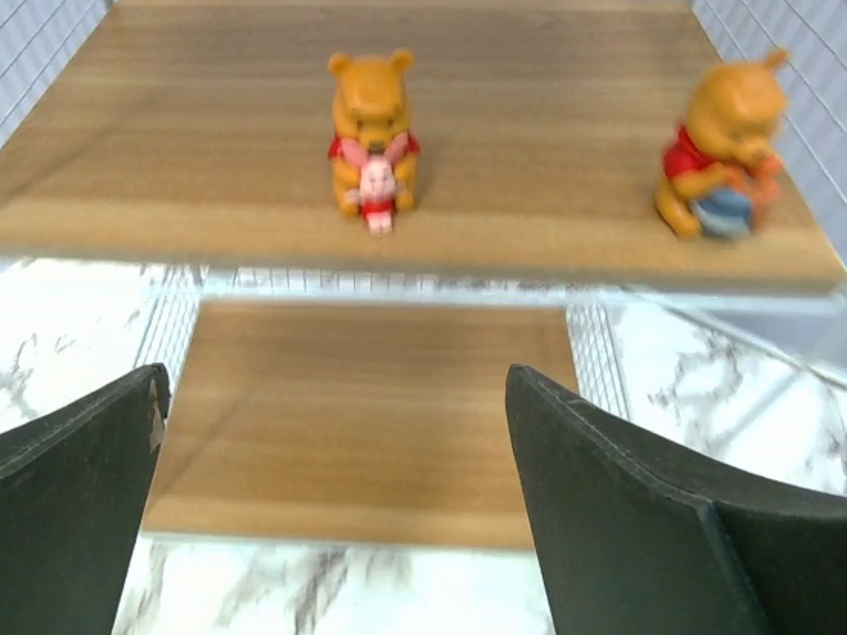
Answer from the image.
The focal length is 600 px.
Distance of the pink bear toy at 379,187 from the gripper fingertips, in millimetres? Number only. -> 67
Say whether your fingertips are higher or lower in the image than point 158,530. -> higher
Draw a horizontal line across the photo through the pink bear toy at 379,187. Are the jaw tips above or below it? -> below
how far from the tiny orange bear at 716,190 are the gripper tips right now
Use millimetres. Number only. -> 124
